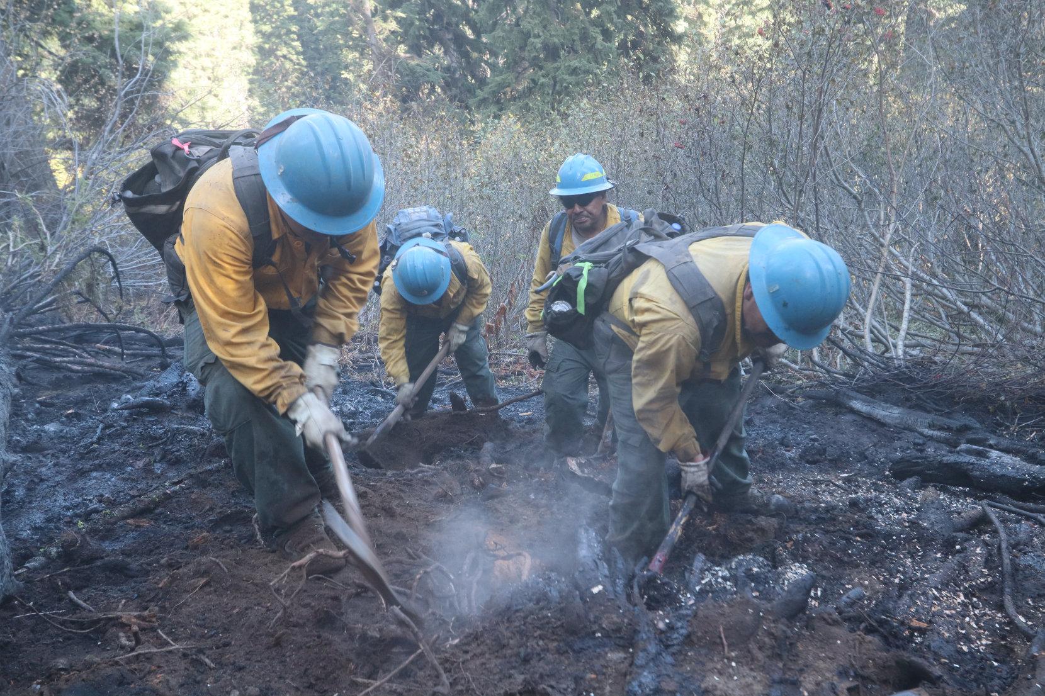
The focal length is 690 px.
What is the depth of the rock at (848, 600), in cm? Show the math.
Endpoints: (835, 607), (864, 589)
True size: about 14.8 cm
Apparent size = sqrt((864 - 835)^2 + (607 - 589)^2) = 34 px
Distance from the camera = focal length * true size / apparent size = 690 * 14.8 / 34 = 300.4 cm
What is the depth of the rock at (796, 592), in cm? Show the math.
Endpoints: (813, 573), (778, 618)
True size: about 24.4 cm
Apparent size = sqrt((813 - 778)^2 + (618 - 573)^2) = 57 px
Distance from the camera = focal length * true size / apparent size = 690 * 24.4 / 57 = 295.4 cm
